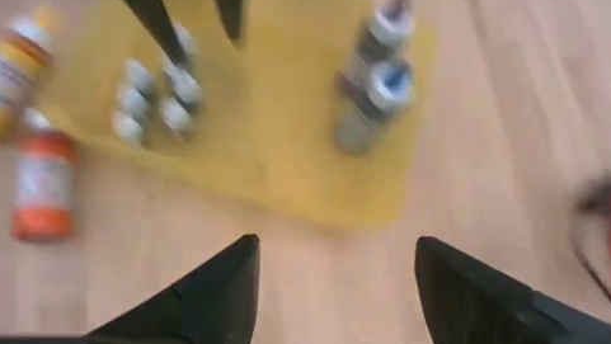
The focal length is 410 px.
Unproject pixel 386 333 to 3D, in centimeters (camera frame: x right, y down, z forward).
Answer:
(6.4, 12.8, 31.9)

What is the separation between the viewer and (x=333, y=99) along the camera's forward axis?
0.378 metres

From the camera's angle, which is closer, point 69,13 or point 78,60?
point 78,60

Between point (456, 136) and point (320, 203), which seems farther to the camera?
point (456, 136)

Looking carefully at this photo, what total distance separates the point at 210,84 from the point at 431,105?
0.205m

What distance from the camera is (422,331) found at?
0.324m

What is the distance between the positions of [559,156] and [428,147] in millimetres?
136

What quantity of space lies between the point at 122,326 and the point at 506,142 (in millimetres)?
404

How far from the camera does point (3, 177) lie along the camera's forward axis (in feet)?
1.025

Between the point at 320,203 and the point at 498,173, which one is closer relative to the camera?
the point at 320,203

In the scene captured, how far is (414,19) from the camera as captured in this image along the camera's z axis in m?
0.425

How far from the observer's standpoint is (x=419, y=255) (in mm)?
105

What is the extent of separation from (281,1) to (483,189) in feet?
0.838

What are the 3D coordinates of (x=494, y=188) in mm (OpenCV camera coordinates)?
(174, 15, 377)

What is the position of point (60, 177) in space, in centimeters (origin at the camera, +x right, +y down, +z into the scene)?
(-17.5, 0.4, 29.1)

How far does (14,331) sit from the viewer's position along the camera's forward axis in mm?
279

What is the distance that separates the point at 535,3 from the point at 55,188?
1.649 ft

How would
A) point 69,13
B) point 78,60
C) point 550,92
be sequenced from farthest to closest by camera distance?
point 550,92
point 69,13
point 78,60

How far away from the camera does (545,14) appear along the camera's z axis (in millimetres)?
457

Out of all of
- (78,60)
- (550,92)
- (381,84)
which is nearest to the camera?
(381,84)

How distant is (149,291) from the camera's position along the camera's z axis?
301mm

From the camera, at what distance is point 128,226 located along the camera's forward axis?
0.314 m

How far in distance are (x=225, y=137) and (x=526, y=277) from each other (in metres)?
0.287
